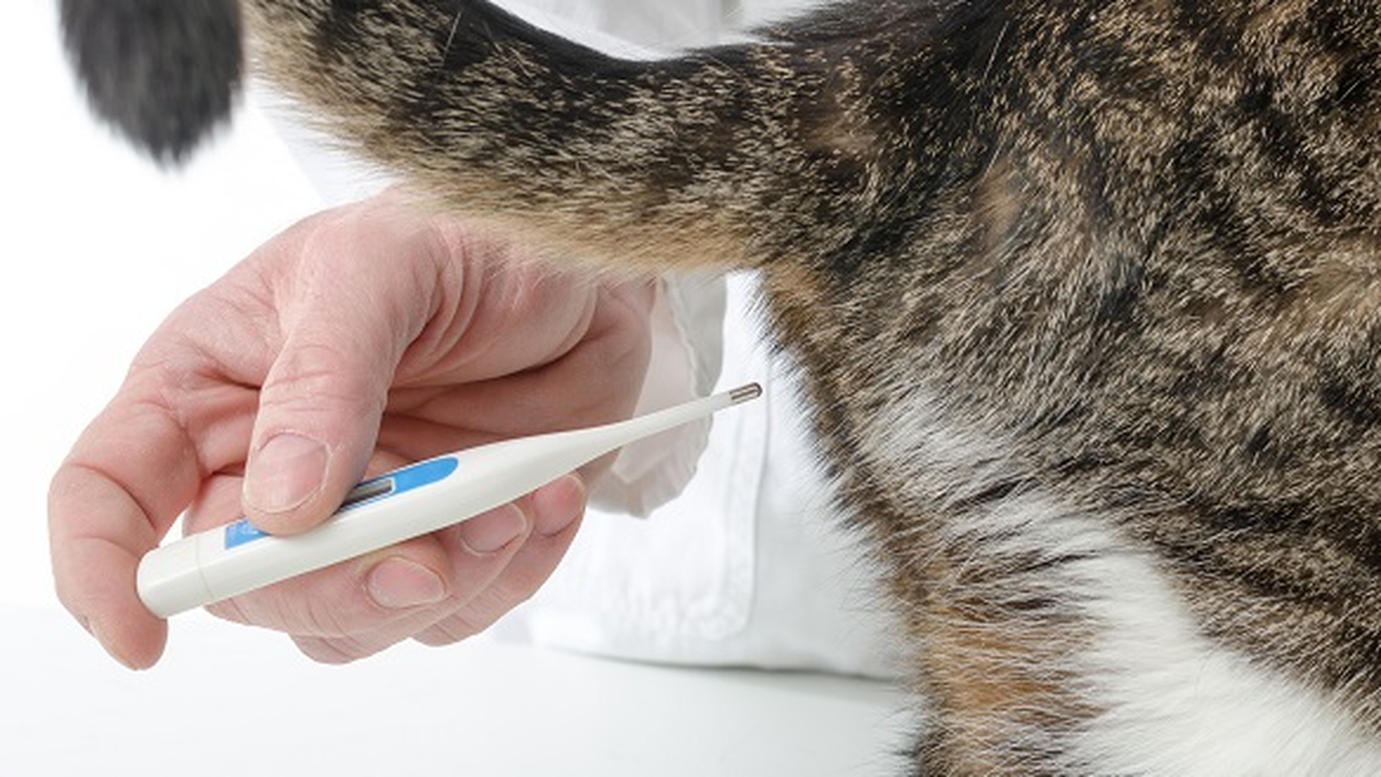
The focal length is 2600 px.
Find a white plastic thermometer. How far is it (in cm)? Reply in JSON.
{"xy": [390, 508], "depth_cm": 49.6}
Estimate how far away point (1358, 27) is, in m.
0.460
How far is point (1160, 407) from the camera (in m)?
0.463
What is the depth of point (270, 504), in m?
0.488
